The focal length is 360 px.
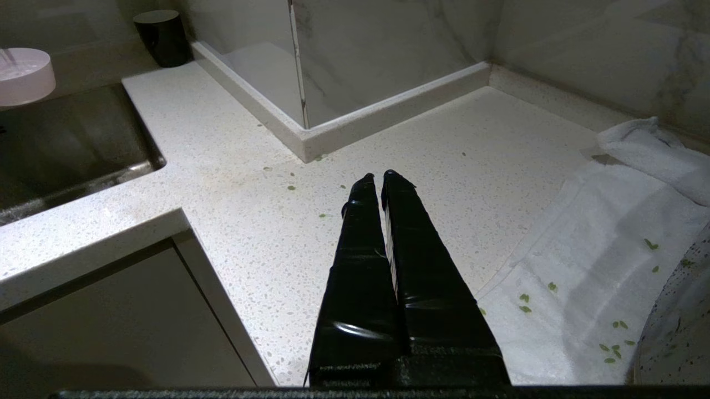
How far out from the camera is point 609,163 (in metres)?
0.494

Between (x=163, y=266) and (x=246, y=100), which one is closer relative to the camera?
(x=163, y=266)

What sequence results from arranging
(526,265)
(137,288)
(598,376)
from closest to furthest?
(598,376), (526,265), (137,288)

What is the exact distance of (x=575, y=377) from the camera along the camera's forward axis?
0.968 feet

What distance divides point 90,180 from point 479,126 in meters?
0.857

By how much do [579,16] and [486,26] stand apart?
0.144m

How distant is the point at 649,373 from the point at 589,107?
0.456m

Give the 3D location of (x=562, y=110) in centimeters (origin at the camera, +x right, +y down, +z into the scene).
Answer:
(34.8, -15.2, 59.8)

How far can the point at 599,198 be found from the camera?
1.449 ft

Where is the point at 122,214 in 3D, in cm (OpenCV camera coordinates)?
(-29.8, 1.7, 45.5)

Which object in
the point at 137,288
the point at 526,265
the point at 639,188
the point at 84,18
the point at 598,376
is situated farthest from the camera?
the point at 84,18

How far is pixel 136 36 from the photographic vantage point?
2.701 ft

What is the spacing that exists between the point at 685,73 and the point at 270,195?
575 mm

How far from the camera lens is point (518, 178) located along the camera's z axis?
48.8 centimetres

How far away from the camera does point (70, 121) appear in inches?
29.32

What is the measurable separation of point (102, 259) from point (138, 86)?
43.3cm

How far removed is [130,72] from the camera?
2.510 feet

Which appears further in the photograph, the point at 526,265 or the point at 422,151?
the point at 422,151

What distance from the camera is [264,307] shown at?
356 mm

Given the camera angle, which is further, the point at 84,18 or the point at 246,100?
the point at 84,18

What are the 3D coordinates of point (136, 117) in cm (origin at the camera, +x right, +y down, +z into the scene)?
(-43.3, -16.6, 70.5)

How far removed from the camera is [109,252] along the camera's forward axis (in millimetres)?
439

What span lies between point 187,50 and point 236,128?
0.326 meters
